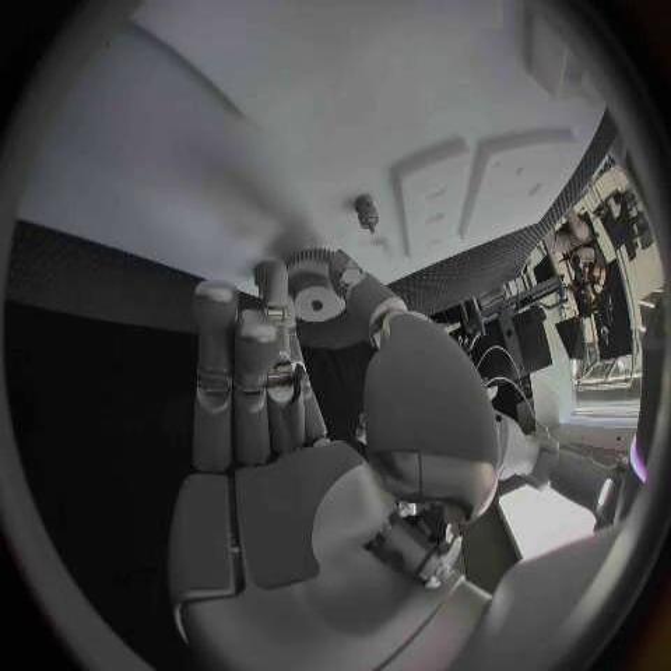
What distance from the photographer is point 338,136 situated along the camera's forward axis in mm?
74

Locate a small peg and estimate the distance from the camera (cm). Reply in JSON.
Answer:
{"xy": [368, 210], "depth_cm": 11.1}

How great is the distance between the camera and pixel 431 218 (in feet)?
0.441

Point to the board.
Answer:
(280,84)

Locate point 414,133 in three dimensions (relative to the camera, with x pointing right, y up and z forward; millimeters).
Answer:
(45, 87, 74)

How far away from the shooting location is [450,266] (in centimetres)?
25.5

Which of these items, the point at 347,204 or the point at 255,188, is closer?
the point at 255,188

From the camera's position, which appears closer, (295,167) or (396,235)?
(295,167)

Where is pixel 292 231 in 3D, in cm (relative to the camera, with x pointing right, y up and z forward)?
(-2.7, 6.0, 12.8)

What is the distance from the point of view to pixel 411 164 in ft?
0.297

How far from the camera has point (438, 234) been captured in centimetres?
15.7

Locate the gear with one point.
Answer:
[318,287]

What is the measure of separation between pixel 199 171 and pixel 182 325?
0.194 metres

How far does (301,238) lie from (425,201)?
9.7 centimetres

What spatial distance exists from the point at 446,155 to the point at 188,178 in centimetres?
14.5

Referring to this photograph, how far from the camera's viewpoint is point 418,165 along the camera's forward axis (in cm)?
8.9

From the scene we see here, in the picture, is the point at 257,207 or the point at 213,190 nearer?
the point at 213,190

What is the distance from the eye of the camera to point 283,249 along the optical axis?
143 mm

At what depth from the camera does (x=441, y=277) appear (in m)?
0.290

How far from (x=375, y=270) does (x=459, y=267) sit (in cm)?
17.3
